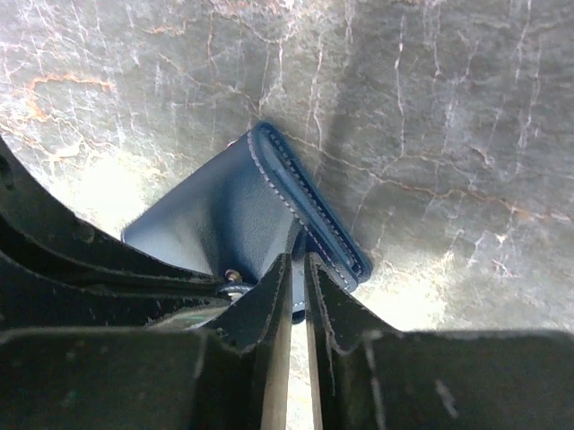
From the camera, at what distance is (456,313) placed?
0.479ft

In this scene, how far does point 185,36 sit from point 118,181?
0.310 ft

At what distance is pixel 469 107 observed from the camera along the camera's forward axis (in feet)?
0.370

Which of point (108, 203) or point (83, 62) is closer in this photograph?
point (83, 62)

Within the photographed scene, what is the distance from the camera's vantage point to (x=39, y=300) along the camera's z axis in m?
0.080

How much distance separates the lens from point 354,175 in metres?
0.141

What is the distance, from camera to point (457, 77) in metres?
0.111

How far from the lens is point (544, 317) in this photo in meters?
0.130

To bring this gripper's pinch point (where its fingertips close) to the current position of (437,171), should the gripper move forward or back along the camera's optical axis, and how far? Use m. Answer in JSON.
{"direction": "back", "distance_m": 0.023}

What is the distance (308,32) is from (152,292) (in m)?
0.099

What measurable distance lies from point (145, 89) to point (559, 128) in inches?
6.17

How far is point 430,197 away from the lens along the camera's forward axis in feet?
0.430

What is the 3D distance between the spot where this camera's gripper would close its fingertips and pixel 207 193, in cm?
5.2

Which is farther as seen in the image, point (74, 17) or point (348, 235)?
point (74, 17)

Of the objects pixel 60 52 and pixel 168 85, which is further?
pixel 60 52

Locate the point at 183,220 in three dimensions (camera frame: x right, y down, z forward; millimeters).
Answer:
(-47, 3, 180)

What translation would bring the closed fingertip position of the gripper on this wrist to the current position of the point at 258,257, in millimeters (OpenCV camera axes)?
(-17, 0, 17)

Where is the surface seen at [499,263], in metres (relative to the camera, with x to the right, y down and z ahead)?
(0.073, 0.017, 0.129)

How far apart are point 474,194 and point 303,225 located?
61 mm

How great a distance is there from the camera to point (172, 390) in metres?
0.031

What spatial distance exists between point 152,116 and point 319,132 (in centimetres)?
8.3

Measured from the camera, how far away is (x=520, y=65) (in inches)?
4.03

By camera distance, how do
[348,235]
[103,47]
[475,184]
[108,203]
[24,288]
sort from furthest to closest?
[108,203], [103,47], [348,235], [475,184], [24,288]

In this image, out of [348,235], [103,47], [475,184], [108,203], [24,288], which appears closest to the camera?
[24,288]

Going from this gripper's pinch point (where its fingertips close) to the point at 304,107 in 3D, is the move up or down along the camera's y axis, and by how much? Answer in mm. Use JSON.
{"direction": "up", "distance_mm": 57}

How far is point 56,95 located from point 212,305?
0.142m

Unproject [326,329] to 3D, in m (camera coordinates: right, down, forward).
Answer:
(0.008, 0.023, 0.076)
